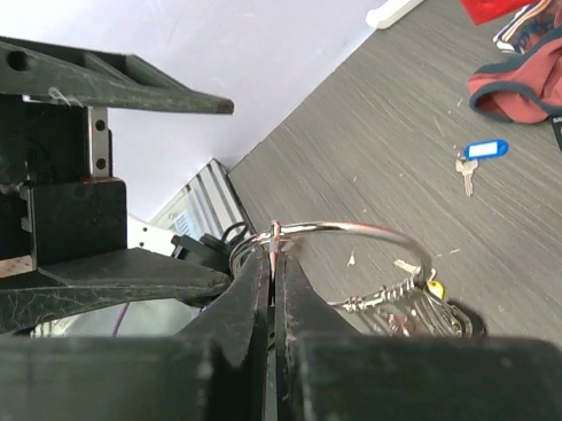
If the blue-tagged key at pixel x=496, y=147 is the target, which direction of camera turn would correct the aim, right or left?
Right

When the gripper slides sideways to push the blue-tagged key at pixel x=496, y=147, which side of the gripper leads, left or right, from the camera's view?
Right

